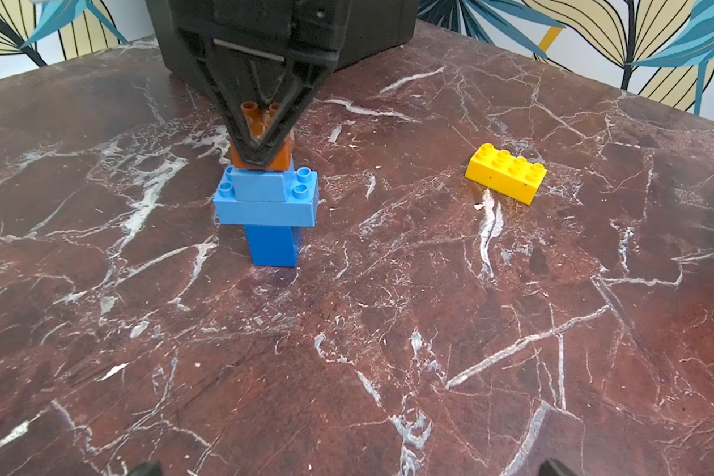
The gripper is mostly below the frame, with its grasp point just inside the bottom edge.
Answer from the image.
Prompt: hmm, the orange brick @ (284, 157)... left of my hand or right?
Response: left

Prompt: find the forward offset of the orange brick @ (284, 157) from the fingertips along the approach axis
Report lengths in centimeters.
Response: 16.0cm

